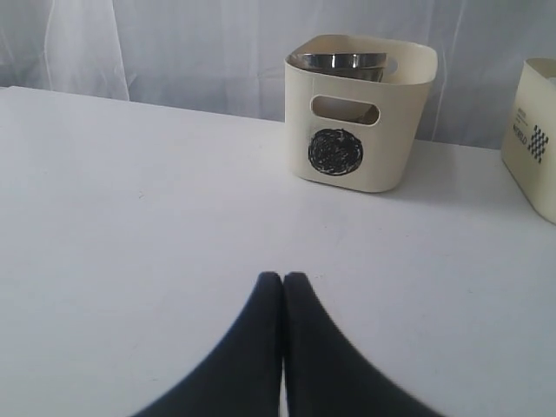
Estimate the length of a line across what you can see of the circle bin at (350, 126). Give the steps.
Physical span ~ 15.4 cm
Edge pixels: (285, 100), (418, 122)
Span in the image = sqrt((418 - 285)**2 + (122 - 100)**2) = 135 px
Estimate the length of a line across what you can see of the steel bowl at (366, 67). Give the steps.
Physical span ~ 10.3 cm
Edge pixels: (296, 67), (385, 67)
Span in the image = 385 - 296 = 89 px
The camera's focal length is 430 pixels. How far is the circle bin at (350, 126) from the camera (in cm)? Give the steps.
Distance = focal length * physical span / span in the image = 430 * 15.4 / 135 = 49.1 cm
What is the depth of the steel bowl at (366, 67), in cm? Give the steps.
Distance = focal length * physical span / span in the image = 430 * 10.3 / 89 = 49.8 cm
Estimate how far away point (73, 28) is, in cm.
80.5
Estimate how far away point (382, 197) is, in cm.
53.1
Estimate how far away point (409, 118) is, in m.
0.474
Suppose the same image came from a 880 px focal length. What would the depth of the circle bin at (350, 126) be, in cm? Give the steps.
Distance = focal length * physical span / span in the image = 880 * 15.4 / 135 = 100.4 cm
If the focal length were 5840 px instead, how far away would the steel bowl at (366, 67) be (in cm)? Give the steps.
Distance = focal length * physical span / span in the image = 5840 * 10.3 / 89 = 675.9 cm
